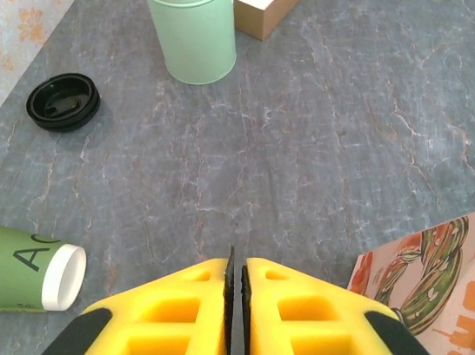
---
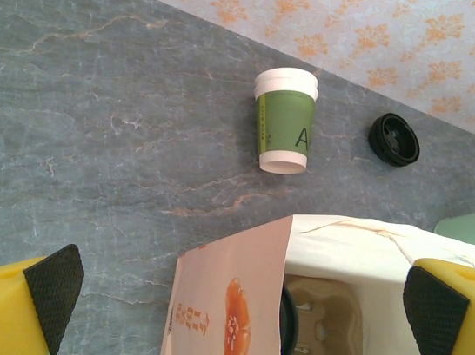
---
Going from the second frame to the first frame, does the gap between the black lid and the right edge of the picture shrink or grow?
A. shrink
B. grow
B

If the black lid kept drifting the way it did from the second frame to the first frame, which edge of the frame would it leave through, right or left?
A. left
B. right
A

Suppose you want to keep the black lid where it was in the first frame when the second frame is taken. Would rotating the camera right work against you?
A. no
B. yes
A

